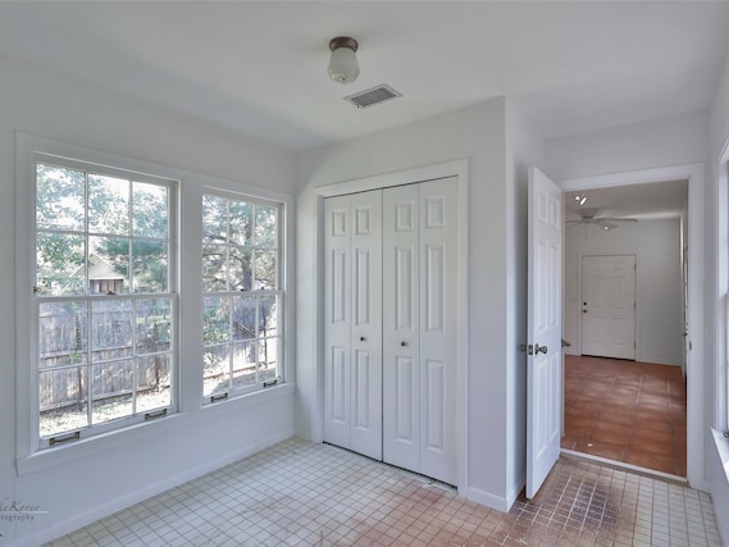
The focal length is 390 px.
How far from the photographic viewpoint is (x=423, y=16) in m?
1.70

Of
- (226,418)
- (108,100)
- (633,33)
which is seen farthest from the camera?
(226,418)

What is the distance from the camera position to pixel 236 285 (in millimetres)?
3148

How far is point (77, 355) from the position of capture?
7.34 feet

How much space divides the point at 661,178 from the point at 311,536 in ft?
10.7

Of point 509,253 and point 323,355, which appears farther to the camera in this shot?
point 323,355

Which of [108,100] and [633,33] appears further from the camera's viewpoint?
[108,100]

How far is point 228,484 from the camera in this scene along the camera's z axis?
2688mm

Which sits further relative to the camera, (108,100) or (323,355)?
(323,355)

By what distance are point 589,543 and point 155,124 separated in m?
3.59

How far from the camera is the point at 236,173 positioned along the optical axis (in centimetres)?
308

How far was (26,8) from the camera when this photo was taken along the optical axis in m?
1.63

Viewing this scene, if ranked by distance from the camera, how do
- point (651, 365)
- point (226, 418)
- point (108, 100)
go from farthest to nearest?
point (651, 365) → point (226, 418) → point (108, 100)

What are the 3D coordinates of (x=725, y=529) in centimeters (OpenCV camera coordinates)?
(181, 128, 202)

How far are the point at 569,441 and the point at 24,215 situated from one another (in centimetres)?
426

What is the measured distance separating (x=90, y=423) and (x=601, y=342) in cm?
785

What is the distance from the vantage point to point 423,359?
2.85m

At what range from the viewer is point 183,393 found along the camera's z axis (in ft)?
8.89

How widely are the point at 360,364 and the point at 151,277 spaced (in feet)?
5.54

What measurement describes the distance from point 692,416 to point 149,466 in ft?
11.9

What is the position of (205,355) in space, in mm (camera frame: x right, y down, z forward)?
(-1192, 614, 2901)

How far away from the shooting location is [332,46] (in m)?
1.90

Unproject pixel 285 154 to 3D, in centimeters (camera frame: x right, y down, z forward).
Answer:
(-72, -107, 349)
